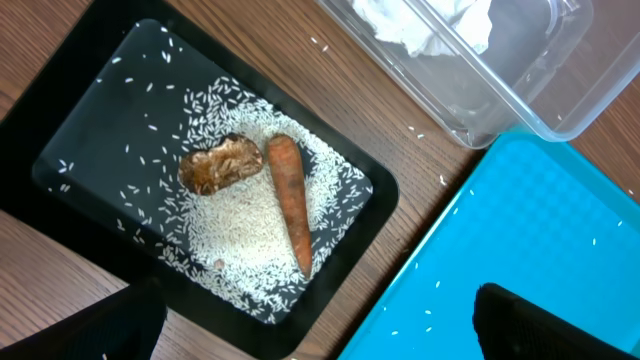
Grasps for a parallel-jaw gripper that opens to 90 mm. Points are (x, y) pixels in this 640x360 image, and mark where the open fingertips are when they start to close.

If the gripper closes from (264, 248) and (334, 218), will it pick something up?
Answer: Yes

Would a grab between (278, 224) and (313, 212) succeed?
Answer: Yes

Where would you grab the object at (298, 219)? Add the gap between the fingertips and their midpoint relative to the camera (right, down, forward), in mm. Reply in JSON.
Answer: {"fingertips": [[269, 212], [317, 201]], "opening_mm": 42, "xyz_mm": [-24, 23, 286]}

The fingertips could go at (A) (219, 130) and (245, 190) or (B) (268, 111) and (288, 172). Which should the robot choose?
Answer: A

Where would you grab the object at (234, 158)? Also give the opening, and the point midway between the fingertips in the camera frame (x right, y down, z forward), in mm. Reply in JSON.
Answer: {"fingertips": [[209, 135], [238, 195]], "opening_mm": 56, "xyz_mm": [-82, -13, 275]}

